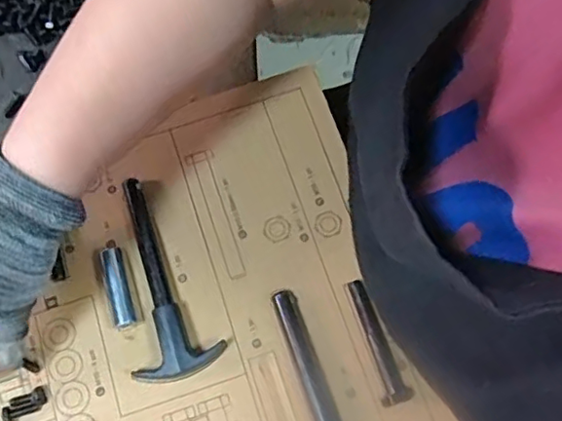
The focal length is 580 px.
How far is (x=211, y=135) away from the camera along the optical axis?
0.402 metres

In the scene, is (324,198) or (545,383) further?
(324,198)

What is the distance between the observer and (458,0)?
0.802 feet

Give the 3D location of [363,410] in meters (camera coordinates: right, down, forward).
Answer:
(0.049, 0.118, 0.348)

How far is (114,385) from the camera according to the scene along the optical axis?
1.161ft

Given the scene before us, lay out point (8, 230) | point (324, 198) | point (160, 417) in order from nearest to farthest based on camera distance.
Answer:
point (8, 230), point (160, 417), point (324, 198)

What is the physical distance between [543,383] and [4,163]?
0.260 meters

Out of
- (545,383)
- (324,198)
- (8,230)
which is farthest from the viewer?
(324,198)

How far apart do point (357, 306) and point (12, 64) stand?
31.5 centimetres

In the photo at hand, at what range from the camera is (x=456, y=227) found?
25.2cm

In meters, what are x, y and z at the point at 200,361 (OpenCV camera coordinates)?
(-0.048, 0.089, 0.344)

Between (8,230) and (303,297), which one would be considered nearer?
(8,230)

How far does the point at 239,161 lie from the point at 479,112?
7.50 inches

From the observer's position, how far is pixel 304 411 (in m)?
0.347

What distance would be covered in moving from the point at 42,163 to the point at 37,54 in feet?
0.638

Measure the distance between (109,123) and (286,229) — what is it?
138mm

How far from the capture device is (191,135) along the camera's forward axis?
40.2cm

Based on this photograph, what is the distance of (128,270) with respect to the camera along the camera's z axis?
374 mm

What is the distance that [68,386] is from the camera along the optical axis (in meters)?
0.353

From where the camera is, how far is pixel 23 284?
0.974 feet

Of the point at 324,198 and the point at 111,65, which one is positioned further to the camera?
the point at 324,198

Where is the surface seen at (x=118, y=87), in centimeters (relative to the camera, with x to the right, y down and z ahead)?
(-8.5, -6.4, 30.1)

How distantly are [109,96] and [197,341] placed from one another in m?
0.158
